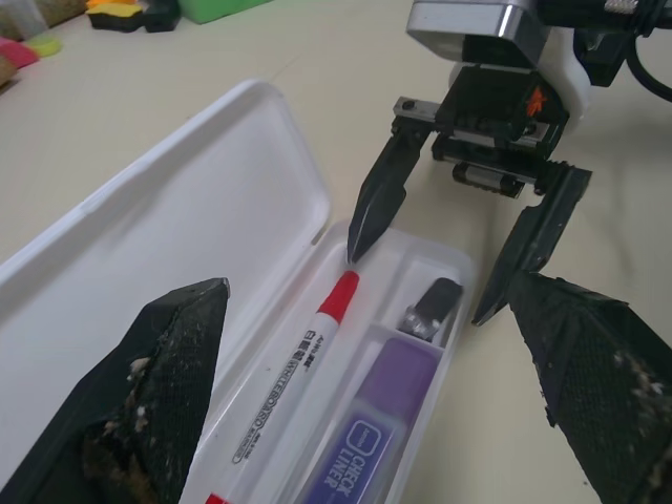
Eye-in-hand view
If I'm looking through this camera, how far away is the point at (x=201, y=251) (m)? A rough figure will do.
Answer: Roughly 0.18 meters
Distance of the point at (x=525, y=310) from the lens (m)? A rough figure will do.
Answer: Roughly 0.09 meters
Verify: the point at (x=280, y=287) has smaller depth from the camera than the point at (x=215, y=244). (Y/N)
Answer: N
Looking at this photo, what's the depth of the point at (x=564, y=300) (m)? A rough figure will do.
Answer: Roughly 0.08 meters
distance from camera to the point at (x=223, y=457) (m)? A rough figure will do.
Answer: Roughly 0.18 meters
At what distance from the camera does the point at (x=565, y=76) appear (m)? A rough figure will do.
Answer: Roughly 0.16 meters
